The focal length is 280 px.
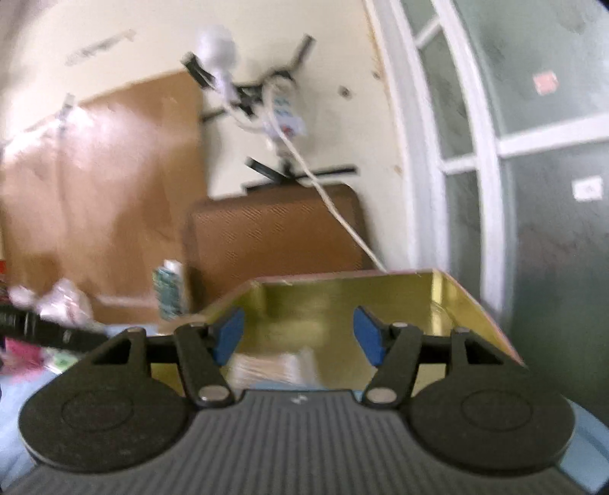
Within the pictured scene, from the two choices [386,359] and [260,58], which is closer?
[386,359]

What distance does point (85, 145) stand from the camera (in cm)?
50.2

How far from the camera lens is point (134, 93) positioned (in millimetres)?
497

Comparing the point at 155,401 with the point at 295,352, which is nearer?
the point at 155,401

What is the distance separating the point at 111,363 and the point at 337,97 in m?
0.608

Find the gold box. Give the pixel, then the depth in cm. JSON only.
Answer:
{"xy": [342, 300], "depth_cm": 42.9}

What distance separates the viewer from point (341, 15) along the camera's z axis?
515mm

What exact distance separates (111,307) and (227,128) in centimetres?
48.2

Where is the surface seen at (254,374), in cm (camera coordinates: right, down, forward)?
(-4.4, 12.7, 26.0)

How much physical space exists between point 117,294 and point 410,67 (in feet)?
2.701

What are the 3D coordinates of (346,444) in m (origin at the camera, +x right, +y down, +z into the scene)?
(0.009, 0.036, 0.042)

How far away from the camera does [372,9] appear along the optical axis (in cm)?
47.8

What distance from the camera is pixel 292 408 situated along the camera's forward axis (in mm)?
53

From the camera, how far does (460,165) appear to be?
424 millimetres

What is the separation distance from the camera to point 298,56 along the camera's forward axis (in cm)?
52.3

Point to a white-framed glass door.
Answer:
(532,152)

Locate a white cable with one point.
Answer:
[329,203]

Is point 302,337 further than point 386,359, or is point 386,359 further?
point 302,337

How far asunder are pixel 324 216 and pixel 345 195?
58 millimetres

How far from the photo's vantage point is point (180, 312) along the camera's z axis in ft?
1.632
